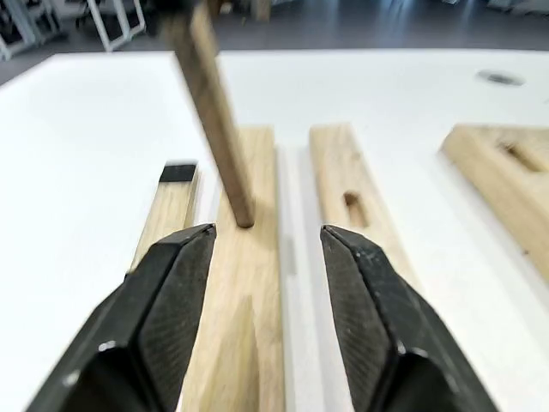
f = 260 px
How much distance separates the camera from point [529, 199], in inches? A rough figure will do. 6 inches
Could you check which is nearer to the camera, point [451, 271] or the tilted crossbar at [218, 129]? the tilted crossbar at [218, 129]
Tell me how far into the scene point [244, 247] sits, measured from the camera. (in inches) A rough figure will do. 6 inches
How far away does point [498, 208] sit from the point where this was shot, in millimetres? 175 millimetres
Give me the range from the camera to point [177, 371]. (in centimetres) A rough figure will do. 7 centimetres
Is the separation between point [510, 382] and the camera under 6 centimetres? no
